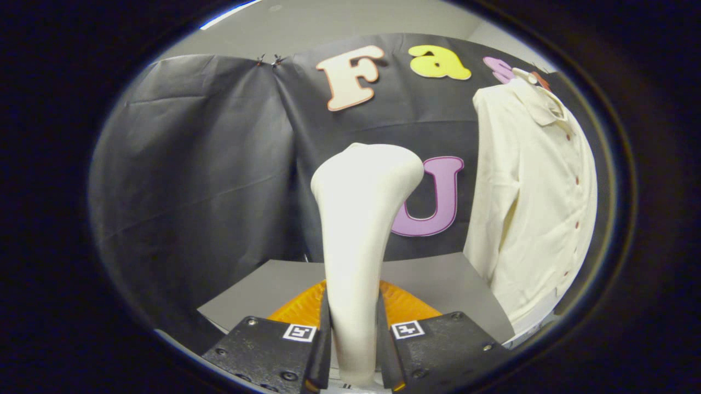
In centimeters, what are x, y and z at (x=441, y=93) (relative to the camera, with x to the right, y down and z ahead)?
(29.4, -42.6, 43.5)

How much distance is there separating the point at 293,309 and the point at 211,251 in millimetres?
500

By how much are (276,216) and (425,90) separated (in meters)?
0.678

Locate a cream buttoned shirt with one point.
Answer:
[534, 197]

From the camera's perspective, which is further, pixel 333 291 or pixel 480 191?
pixel 480 191

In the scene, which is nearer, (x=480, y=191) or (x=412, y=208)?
(x=480, y=191)

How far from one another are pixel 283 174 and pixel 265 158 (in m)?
0.088

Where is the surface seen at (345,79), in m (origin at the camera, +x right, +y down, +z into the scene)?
(-0.029, -0.517, 0.495)

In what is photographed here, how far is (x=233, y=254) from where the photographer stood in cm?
42.4

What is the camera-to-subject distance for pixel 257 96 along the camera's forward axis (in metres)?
0.480

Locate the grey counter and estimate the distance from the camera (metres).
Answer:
[432, 279], 0.272 metres

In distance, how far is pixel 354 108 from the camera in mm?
524

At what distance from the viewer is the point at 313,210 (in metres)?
0.587

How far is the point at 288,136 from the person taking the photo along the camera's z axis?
54.0 cm

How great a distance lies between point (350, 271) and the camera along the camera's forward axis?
103mm

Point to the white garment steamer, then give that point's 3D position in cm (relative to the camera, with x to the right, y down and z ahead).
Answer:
[359, 229], at (0.4, 1.8, 11.0)

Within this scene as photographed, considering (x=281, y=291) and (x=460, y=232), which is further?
(x=460, y=232)

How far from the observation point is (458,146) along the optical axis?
468 mm

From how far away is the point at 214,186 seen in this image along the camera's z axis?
407 mm

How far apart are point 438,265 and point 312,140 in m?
0.566
